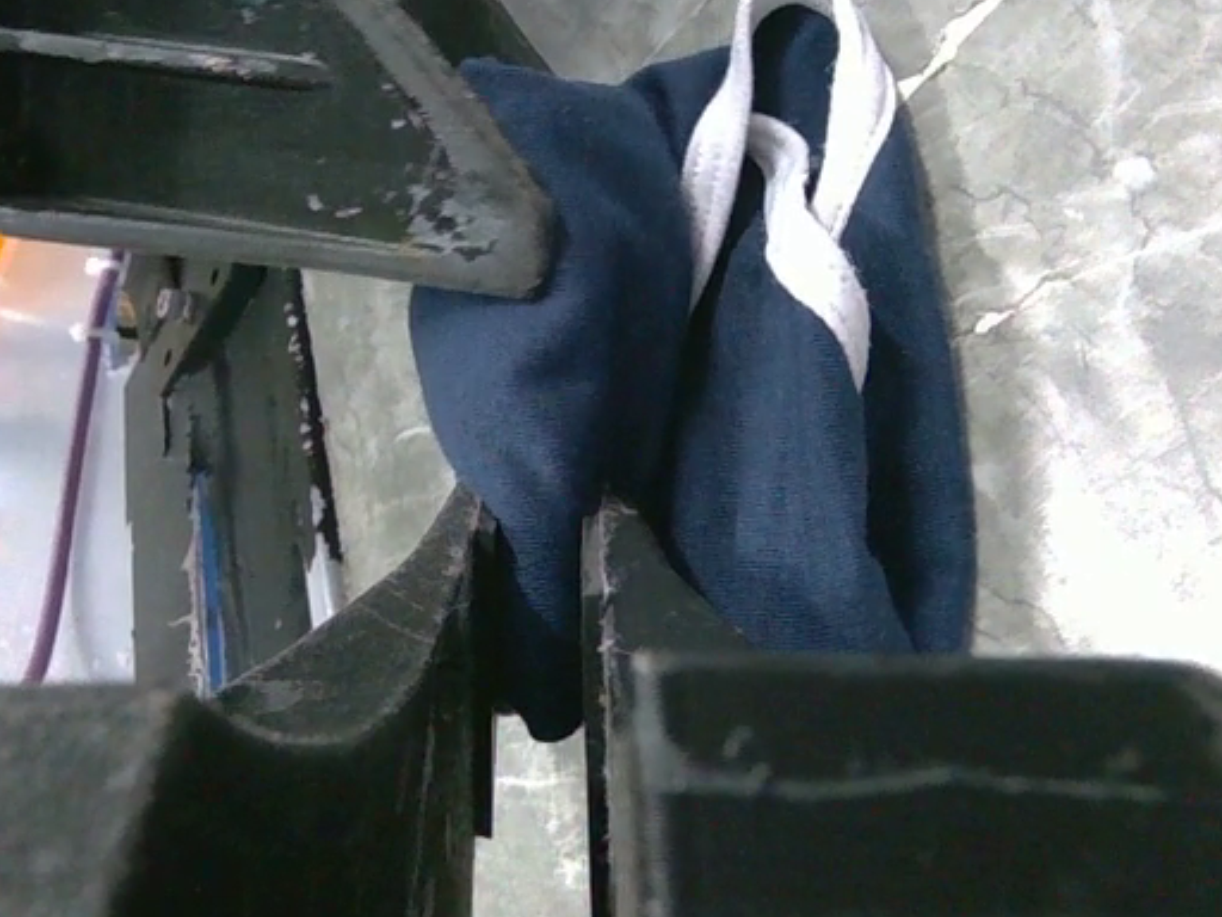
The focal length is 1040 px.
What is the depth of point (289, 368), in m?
0.286
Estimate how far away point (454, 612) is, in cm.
9.6
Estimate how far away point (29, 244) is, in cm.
66.2
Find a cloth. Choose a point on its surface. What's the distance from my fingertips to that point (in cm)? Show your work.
Where the fingertips would meet: pixel (563, 507), depth: about 14.9 cm
Cloth: pixel (714, 383), depth: about 13.5 cm
Ahead = object depth - fingertip depth = 13.5 - 14.9 = -1.4 cm
Right of the fingertips: about 2.0 cm
Down from the fingertips: about -1.8 cm
Distance = sqrt(ahead^2 + right^2 + down^2) = sqrt((-1.4)^2 + 2.0^2 + (-1.8)^2) = 3.0 cm
